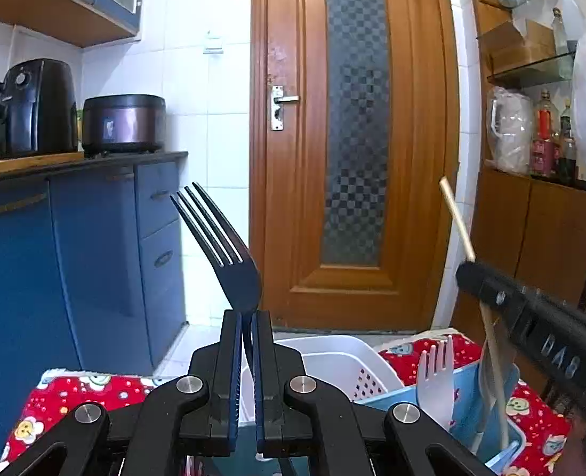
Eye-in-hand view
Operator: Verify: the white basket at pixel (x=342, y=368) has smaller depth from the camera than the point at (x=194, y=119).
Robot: Yes
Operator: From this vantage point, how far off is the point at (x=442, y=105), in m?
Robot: 1.197 m
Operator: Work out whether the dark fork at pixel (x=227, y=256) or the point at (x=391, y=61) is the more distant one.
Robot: The point at (x=391, y=61)
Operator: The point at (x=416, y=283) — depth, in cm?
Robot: 139.7 cm
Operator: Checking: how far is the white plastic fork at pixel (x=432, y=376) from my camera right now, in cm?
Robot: 15.7 cm
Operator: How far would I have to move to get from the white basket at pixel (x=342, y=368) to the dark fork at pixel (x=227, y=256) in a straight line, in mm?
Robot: 228 mm
